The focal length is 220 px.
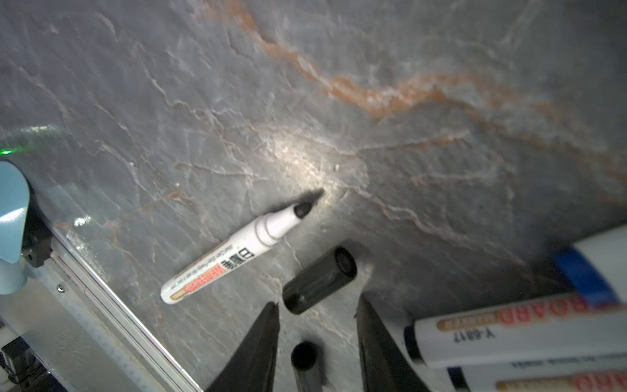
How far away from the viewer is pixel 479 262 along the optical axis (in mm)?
72

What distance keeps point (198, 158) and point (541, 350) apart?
0.14 m

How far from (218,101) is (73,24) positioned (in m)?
0.09

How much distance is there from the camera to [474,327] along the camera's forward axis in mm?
70

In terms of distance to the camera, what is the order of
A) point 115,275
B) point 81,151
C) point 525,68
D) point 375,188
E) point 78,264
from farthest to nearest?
point 78,264 > point 115,275 > point 81,151 > point 375,188 > point 525,68

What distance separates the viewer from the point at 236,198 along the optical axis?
0.10 m

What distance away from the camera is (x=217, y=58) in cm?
8.2

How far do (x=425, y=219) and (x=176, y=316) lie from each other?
0.624 feet

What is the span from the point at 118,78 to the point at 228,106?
6.5 centimetres

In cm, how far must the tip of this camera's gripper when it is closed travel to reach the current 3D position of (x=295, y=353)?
3.8

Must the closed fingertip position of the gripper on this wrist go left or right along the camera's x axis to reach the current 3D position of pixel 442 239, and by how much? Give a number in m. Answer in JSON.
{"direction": "right", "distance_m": 0.043}

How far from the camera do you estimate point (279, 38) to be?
0.07 meters

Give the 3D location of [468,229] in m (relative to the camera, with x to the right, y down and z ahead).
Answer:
(0.048, 0.012, 0.070)

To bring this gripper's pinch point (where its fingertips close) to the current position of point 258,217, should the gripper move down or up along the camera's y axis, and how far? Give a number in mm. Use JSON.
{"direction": "up", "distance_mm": 38}

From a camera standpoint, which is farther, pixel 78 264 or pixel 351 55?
pixel 78 264

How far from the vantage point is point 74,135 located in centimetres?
13.4

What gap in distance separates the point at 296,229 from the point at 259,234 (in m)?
0.02

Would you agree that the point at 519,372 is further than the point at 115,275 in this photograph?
No

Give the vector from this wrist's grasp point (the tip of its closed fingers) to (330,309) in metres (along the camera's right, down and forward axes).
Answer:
(0.007, 0.004, 0.011)

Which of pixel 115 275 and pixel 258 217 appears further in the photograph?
pixel 115 275

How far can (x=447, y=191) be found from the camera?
6.9 cm

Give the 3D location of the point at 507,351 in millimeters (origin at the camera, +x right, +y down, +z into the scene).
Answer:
(57, 45, 65)

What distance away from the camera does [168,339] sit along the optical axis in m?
0.19

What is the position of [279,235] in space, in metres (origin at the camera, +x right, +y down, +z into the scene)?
(-0.015, 0.017, 0.087)

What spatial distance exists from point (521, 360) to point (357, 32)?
0.10 metres

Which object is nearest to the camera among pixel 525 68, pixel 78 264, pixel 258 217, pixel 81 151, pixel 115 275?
pixel 525 68

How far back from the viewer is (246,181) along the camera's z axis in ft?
0.32
